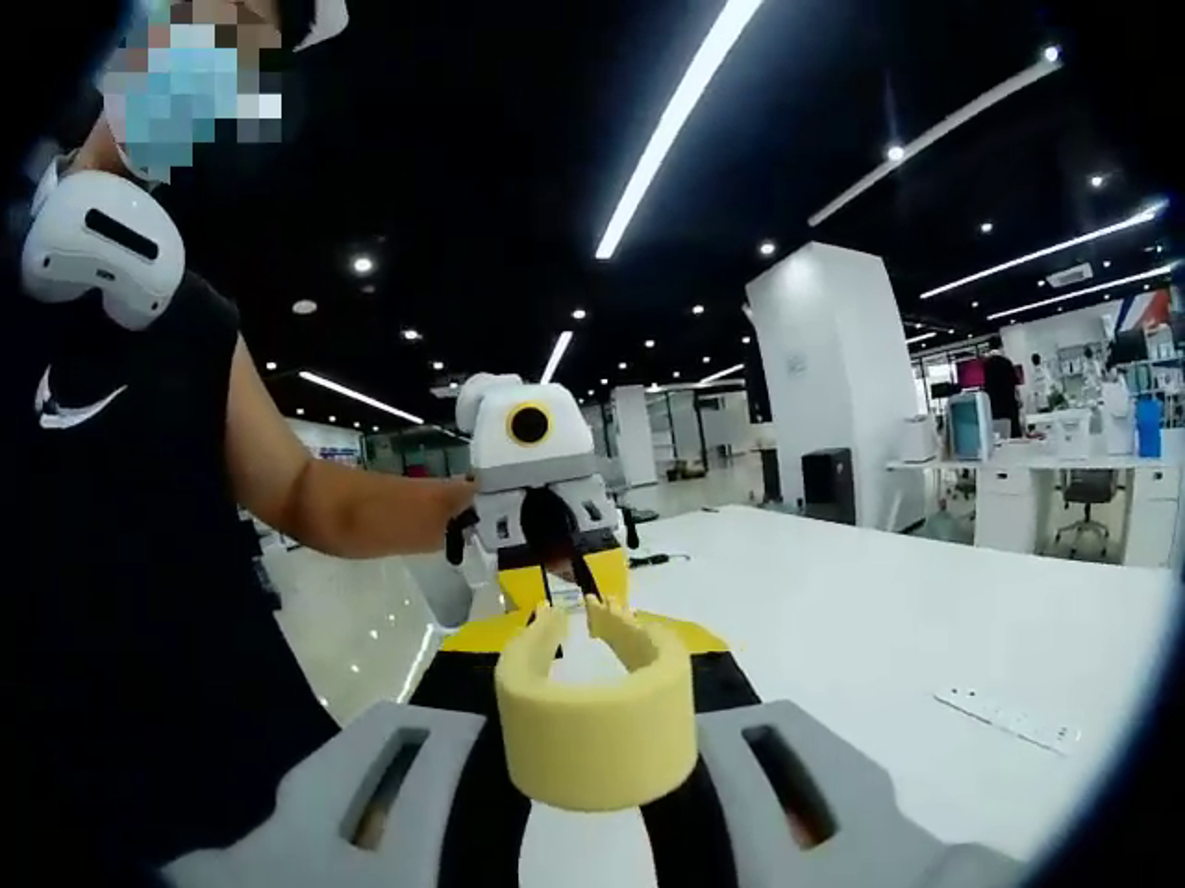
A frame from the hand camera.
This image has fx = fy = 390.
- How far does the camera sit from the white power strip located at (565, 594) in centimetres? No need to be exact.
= 109
